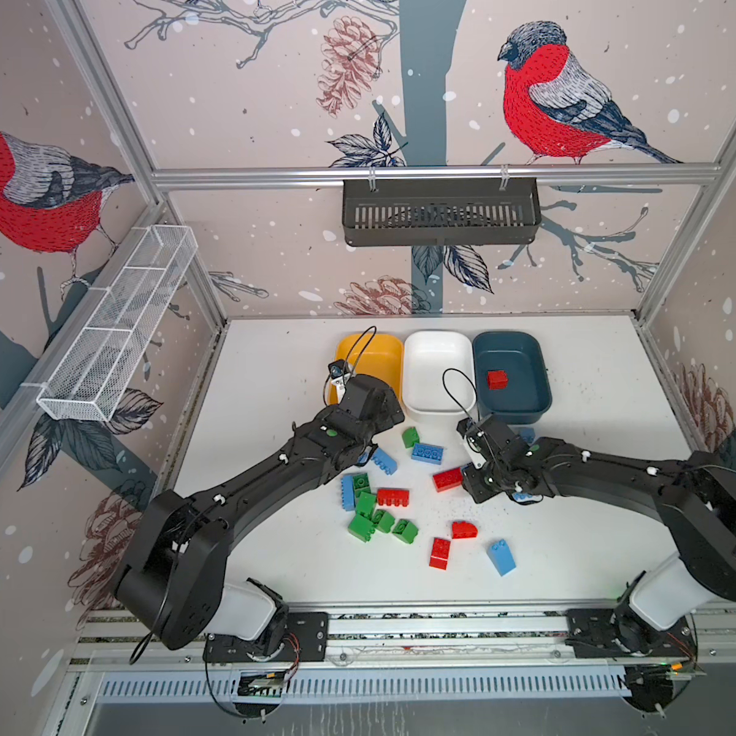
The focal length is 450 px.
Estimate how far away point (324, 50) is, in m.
0.80
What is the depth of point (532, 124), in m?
0.90
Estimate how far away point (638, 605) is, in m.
0.63
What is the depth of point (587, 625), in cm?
74.6
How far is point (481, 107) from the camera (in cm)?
88.0
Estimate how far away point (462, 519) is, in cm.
86.5
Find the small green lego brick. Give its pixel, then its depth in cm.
(410, 436), 97.3 cm
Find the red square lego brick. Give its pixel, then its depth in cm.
(498, 379), 106.3 cm
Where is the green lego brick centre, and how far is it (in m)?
(365, 502), 0.877 m
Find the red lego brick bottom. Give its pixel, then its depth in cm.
(439, 557), 82.2 cm
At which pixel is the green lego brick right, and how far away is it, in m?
(404, 529), 0.843 m
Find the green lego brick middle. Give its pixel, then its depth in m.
(383, 521), 0.852 m
